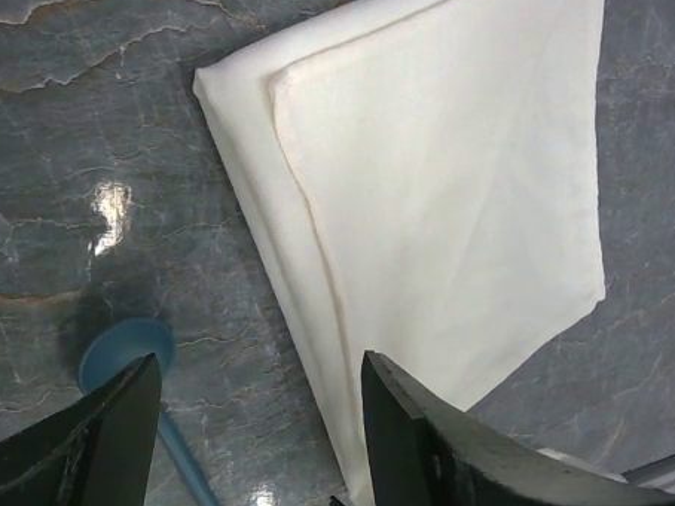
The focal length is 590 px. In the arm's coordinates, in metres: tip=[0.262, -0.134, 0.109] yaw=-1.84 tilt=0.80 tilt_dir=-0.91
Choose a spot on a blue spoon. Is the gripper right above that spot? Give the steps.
Blue spoon: pixel (130, 338)
Going straight down, the gripper lands at: (129, 285)
Error right in the image ≈ -0.006 m
Error up in the image ≈ -0.016 m
Image right, in the arm's axes = (cos(yaw), sin(yaw)) = (cos(-1.84), sin(-1.84)) = (-0.266, -0.964)
Image up, in the arm's axes = (-sin(yaw), cos(yaw)) = (0.964, -0.266)
Move = error right * image right + error up * image up = -0.006 * (-0.266, -0.964) + (-0.016) * (0.964, -0.266) = (-0.014, 0.010) m
Goal = tip + move = (0.262, -0.134) + (-0.014, 0.010) = (0.248, -0.124) m
Length of the move = sqrt((-0.014)^2 + 0.010^2) = 0.017 m
Lined up (within 0.02 m)? 0.017 < 0.02, so yes
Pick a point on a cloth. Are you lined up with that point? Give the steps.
Cloth: pixel (403, 137)
Going straight down, the gripper lands at: (129, 285)
Error right in the image ≈ 0.138 m
Error up in the image ≈ 0.057 m
Image right, in the arm's axes = (cos(yaw), sin(yaw)) = (cos(-1.84), sin(-1.84)) = (-0.266, -0.964)
Image up, in the arm's axes = (-sin(yaw), cos(yaw)) = (0.964, -0.266)
Move = error right * image right + error up * image up = 0.138 * (-0.266, -0.964) + 0.057 * (0.964, -0.266) = (0.018, -0.148) m
Goal = tip + move = (0.262, -0.134) + (0.018, -0.148) = (0.280, -0.282) m
Length of the move = sqrt(0.018^2 + (-0.148)^2) = 0.149 m
Lined up (within 0.02 m)? 0.149 >= 0.02, so no
